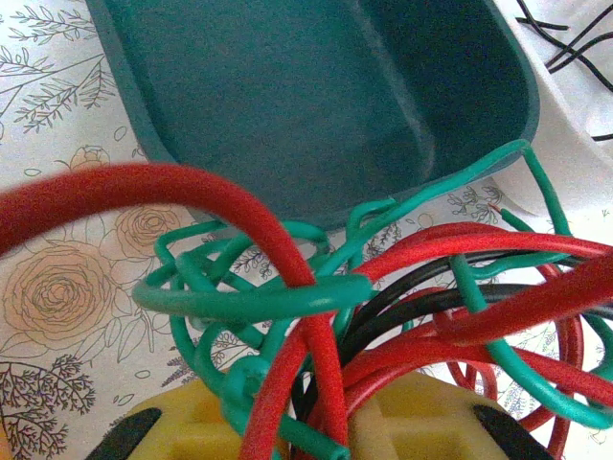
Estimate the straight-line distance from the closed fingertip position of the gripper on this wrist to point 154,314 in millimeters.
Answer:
89

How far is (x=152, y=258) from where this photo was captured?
0.160 m

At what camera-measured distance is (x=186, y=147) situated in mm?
176

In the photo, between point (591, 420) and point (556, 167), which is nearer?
point (591, 420)

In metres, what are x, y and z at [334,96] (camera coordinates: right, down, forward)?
(0.014, -0.075, 0.207)

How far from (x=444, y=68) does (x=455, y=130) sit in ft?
0.108

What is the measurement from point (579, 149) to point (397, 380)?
0.146 metres

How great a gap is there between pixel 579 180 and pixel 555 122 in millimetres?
33

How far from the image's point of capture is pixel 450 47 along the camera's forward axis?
0.612ft

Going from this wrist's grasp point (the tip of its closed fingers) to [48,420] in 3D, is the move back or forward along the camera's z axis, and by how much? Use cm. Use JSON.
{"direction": "forward", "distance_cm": 4.0}

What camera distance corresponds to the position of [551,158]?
6.77 inches

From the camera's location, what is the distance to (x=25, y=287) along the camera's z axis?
0.144 meters

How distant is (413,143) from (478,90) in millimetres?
44

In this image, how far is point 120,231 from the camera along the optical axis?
16.0cm

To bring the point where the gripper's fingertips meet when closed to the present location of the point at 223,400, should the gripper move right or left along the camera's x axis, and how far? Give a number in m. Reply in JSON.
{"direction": "left", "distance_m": 0.017}

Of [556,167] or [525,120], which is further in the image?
[556,167]

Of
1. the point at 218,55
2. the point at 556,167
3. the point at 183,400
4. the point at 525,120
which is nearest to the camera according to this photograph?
the point at 183,400

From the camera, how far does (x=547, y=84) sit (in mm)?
158

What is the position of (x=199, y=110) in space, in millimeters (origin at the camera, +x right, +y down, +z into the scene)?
(-54, -59, 184)

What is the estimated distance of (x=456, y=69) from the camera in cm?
18.6

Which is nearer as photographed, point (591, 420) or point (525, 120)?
point (591, 420)

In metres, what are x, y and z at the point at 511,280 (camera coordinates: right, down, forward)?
(0.105, 0.026, 0.193)

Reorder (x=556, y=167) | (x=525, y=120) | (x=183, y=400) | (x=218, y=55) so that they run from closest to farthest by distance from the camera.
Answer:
(x=183, y=400) → (x=525, y=120) → (x=556, y=167) → (x=218, y=55)

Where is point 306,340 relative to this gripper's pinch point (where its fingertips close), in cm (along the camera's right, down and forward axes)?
(-0.2, -1.7, -3.6)

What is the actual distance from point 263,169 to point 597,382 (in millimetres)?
149

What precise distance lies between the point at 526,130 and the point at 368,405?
5.15 inches

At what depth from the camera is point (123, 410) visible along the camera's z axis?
0.459 ft
